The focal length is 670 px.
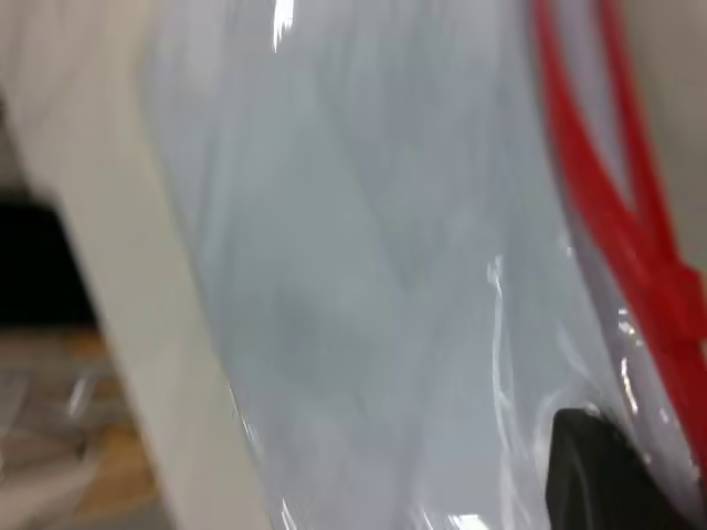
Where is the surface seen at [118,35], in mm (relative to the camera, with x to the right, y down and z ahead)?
(-131, -135, 388)

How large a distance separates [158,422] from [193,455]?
0.038 meters

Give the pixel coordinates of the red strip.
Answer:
(620, 220)

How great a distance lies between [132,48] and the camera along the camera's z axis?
0.377m

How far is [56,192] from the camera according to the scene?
0.463 metres

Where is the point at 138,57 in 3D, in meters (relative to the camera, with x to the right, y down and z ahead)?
(-0.115, -0.117, 0.372)

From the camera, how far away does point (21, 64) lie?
0.506 meters

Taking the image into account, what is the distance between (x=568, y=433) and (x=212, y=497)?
24.9 cm

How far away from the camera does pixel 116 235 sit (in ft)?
1.308

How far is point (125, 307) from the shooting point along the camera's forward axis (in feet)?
1.290

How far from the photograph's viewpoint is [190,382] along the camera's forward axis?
1.120ft

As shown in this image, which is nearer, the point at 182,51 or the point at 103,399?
the point at 182,51

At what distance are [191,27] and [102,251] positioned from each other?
15.6cm

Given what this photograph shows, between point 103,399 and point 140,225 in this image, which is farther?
point 103,399

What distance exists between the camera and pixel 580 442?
10.7 cm

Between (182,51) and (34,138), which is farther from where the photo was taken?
(34,138)

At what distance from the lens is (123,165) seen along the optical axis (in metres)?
0.390

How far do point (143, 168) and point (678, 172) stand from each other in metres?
0.290
